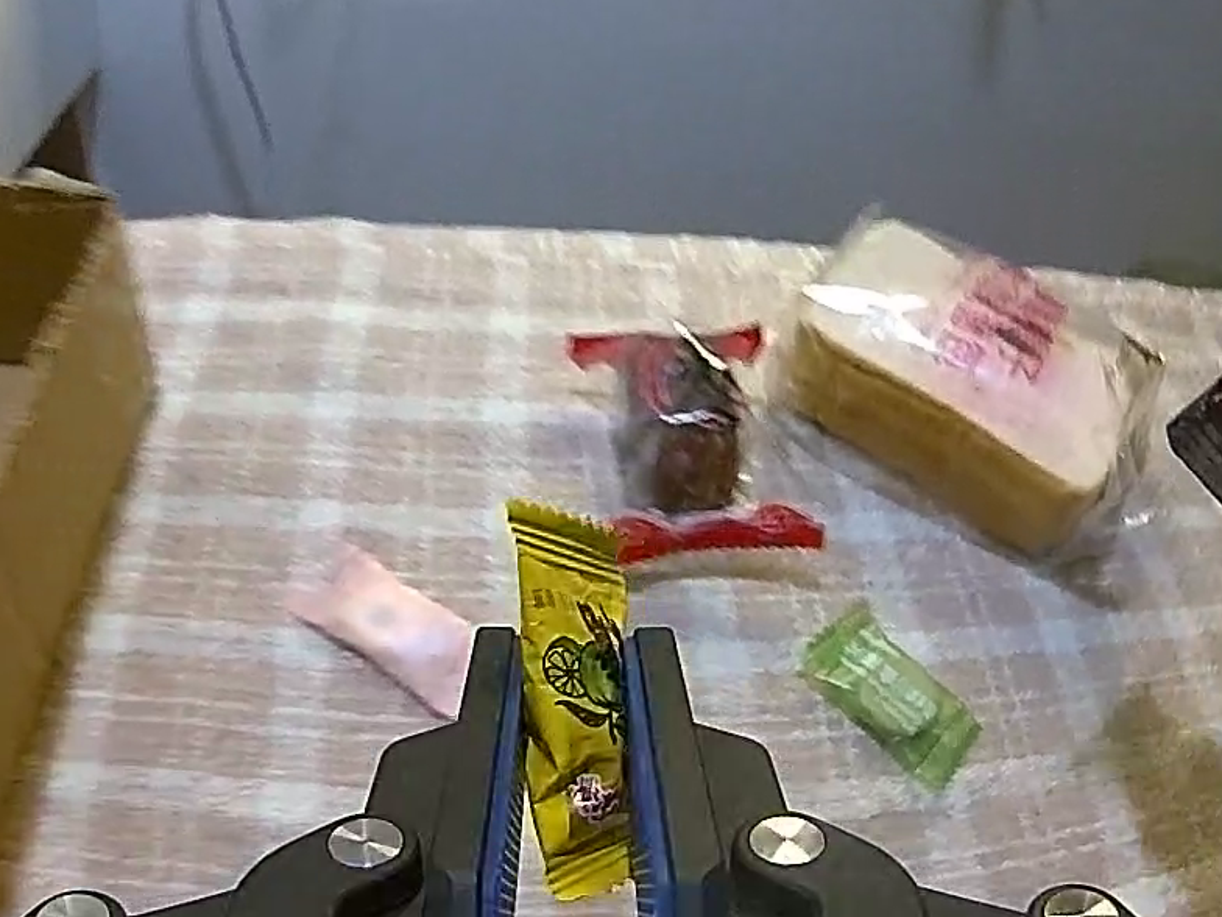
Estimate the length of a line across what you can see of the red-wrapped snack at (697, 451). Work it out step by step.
Physical span ~ 5.8 cm
Opposite edges: (668, 331), (722, 549)
Apparent span = sqrt((722 - 668)**2 + (549 - 331)**2) = 225 px
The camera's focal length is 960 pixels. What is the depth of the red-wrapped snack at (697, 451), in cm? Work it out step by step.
Distance = focal length * physical span / apparent span = 960 * 5.8 / 225 = 24.7 cm
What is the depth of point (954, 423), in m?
0.246
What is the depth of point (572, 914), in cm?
17.2
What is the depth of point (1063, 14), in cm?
66.1
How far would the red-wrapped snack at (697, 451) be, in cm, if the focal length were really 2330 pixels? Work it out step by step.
Distance = focal length * physical span / apparent span = 2330 * 5.8 / 225 = 60.1 cm
